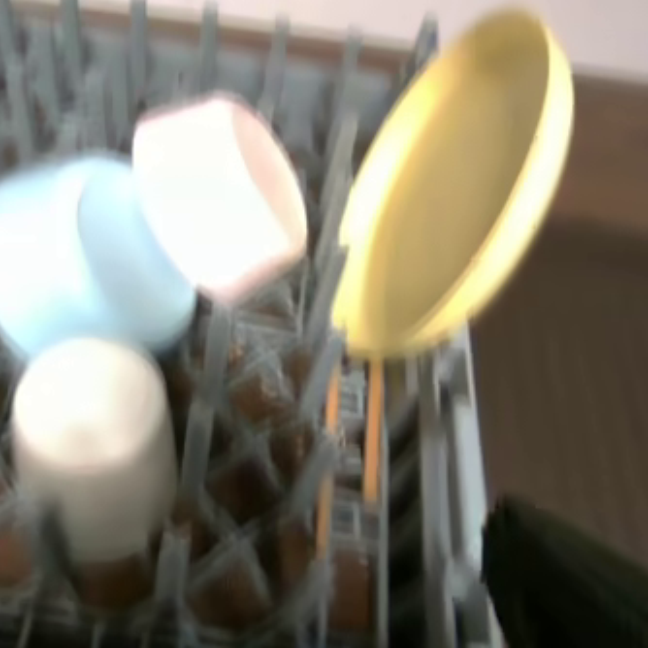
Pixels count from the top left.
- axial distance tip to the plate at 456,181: 26cm.
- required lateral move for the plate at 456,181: Right.
